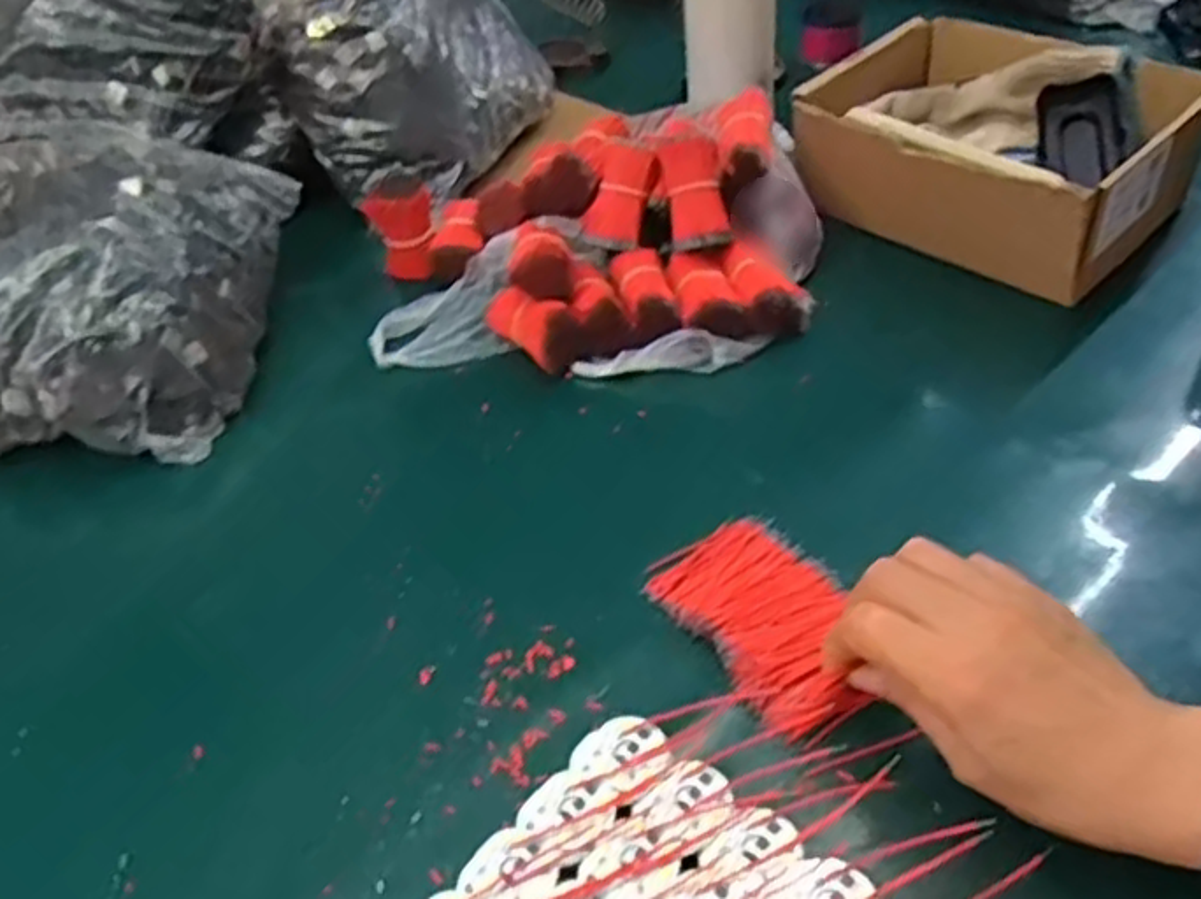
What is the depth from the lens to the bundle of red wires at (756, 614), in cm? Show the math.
Opposite edges: (694, 542), (851, 715)
Actual span parallel to the image plane: about 10.6 cm
Span in pixels = sqrt((851 - 694)^2 + (715 - 542)^2) = 234 px
Focal length: about 1000 px
Distance from the camera = focal length * actual span / span in pixels = 1000 * 10.6 / 234 = 45.3 cm
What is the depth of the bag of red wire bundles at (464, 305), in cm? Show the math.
Opposite edges: (377, 325), (769, 342)
Actual span parallel to the image plane: about 26.1 cm
Span in pixels = sqrt((769 - 377)^2 + (342 - 325)^2) = 392 px
Distance from the camera = focal length * actual span / span in pixels = 1000 * 26.1 / 392 = 66.6 cm
